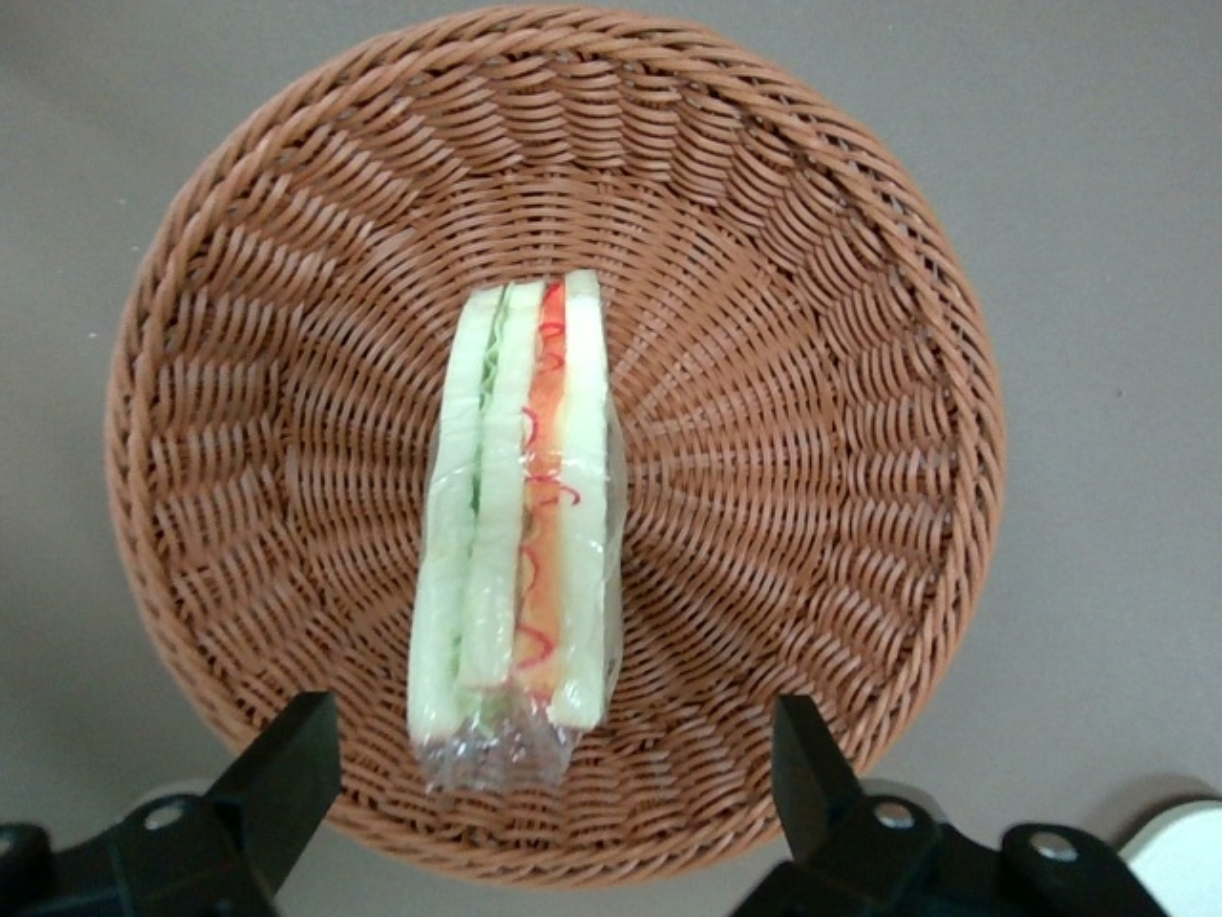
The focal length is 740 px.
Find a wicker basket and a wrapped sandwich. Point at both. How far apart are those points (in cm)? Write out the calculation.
Wicker basket: at (231, 384), depth ≈ 26.4 cm
Wrapped sandwich: at (516, 516), depth ≈ 19.0 cm
Gap in the image plane ≈ 12.0 cm
Depth gap = 26.4 − 19.0 = 7.4 cm
Straight-line distance = √(gap in the image plane² + depth gap²) = √(12.0² + 7.4²) = 14.1 cm
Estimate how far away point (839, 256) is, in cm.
24.7
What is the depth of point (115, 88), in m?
0.273
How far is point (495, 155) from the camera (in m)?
0.258
